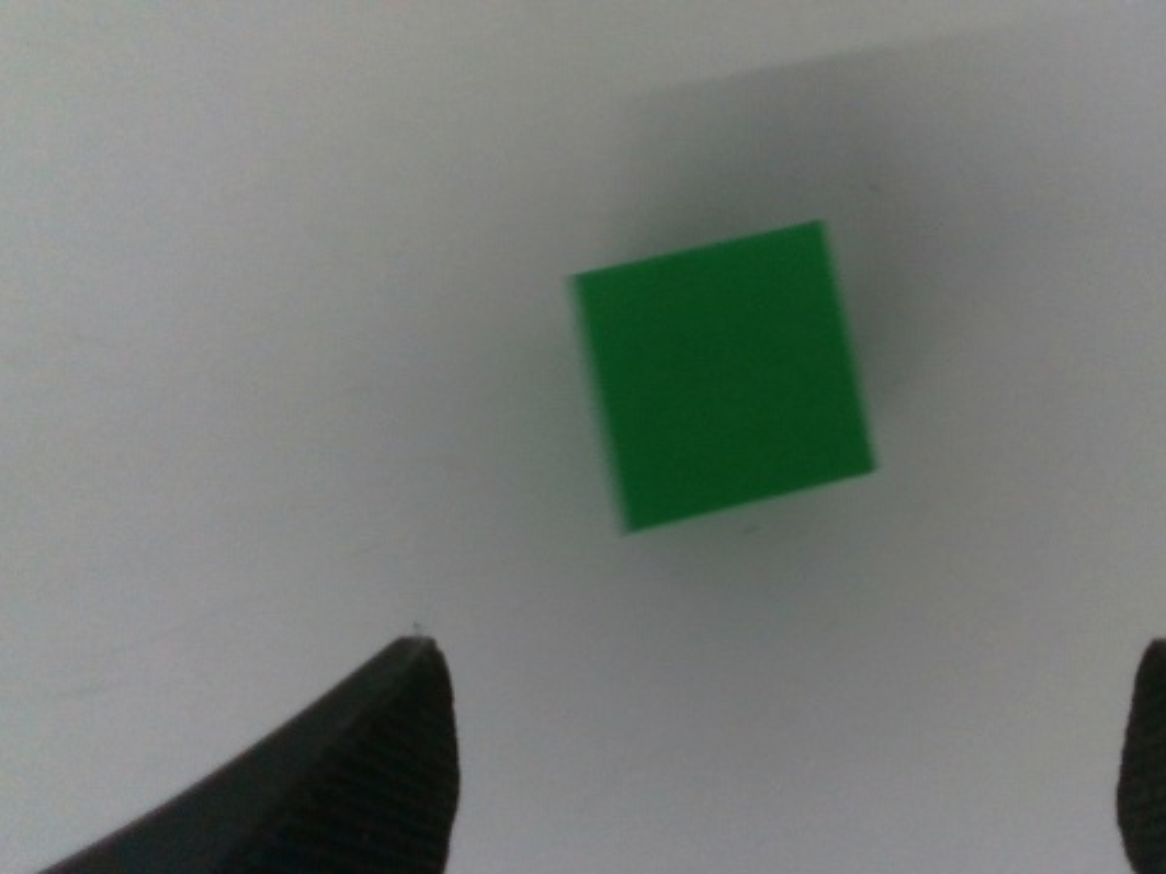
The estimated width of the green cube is 49 mm.
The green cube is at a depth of 204 mm.
